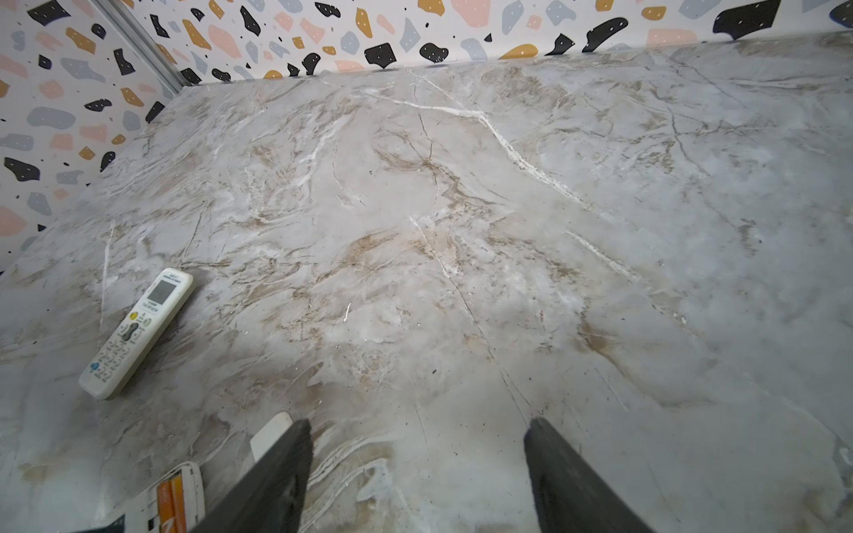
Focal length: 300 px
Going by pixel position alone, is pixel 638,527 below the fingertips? yes
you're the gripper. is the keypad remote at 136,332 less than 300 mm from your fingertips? no
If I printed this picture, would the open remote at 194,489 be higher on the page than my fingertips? no
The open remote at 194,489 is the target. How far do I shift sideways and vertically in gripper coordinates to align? left: 174 mm and down: 164 mm
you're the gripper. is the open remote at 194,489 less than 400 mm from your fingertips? yes
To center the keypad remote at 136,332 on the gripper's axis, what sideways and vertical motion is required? left: 292 mm and down: 112 mm
